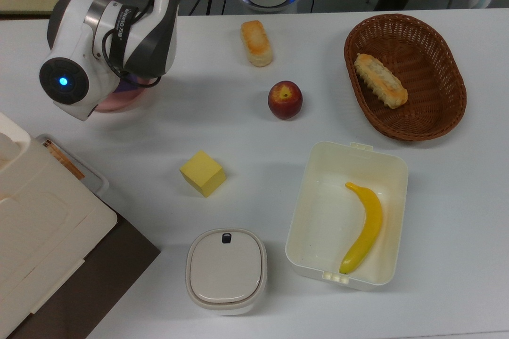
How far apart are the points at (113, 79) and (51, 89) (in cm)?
13.5
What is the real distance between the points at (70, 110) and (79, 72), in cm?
18.5
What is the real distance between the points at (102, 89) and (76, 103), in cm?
5.3
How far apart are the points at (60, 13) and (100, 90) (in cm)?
12.1
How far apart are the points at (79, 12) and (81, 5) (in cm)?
1.1
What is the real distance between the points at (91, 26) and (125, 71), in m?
0.232
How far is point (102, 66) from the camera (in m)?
0.680
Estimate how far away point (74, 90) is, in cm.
62.2
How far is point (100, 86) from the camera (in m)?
0.658
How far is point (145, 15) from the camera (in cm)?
66.4
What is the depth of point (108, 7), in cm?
63.9
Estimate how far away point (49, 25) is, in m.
0.636
